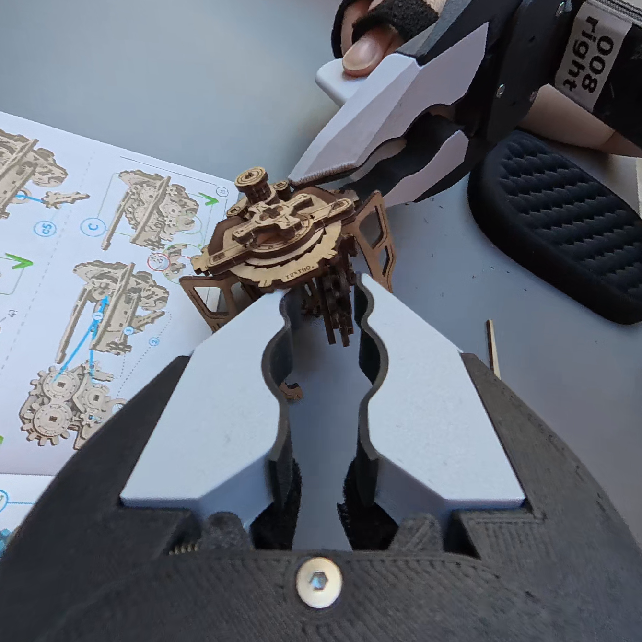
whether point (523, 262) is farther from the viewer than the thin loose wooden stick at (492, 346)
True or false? True.
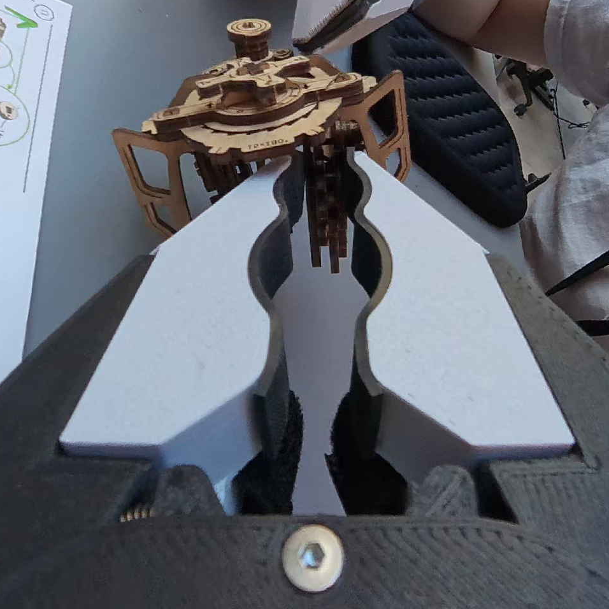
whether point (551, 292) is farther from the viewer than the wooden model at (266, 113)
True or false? True.
